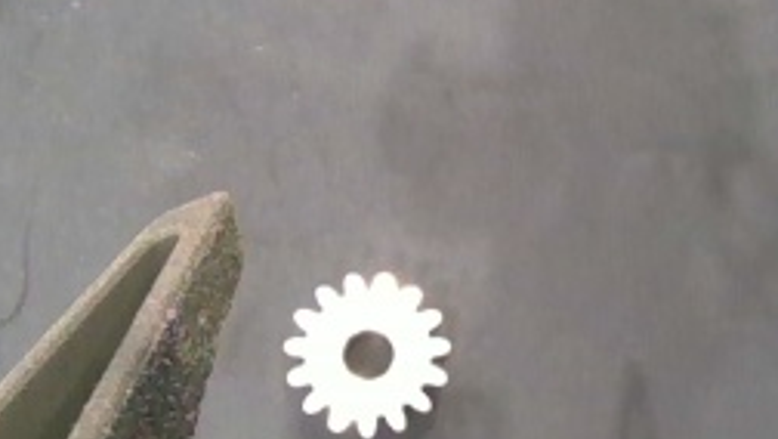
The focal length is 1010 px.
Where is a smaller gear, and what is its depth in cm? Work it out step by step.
Position in the image: (368, 350)
Edge pixels: (291, 355), (443, 355)
Span in pixels = 443 − 291 = 152 px
Real span ≈ 4.6 cm
Distance from the camera = focal length × real span ÷ span in pixels = 1010 × 4.6 ÷ 152 = 30.6 cm
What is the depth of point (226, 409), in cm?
33.2
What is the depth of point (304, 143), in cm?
34.3
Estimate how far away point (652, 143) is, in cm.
35.8
